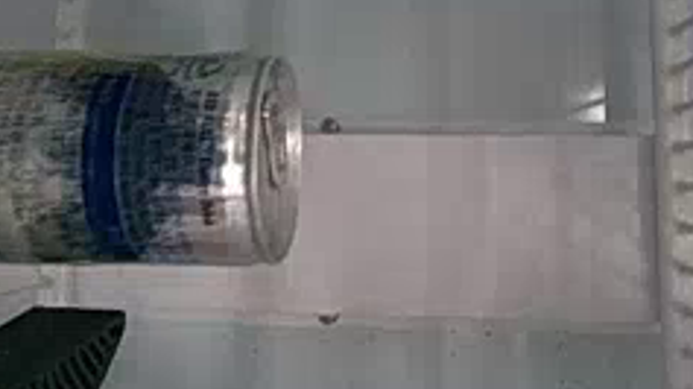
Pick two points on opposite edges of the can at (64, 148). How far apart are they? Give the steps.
True size ≈ 4.9 cm
Endpoints: (64, 54), (64, 261)
Size in the image = 261 - 54 = 207 px
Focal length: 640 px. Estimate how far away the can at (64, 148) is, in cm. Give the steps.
Distance from the camera = focal length * true size / size in the image = 640 * 4.9 / 207 = 15.1 cm
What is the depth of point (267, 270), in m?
0.297
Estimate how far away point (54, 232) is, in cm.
14.2
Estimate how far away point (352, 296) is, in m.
0.292
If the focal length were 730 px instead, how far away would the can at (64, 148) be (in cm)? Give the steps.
Distance from the camera = focal length * true size / size in the image = 730 * 4.9 / 207 = 17.3 cm
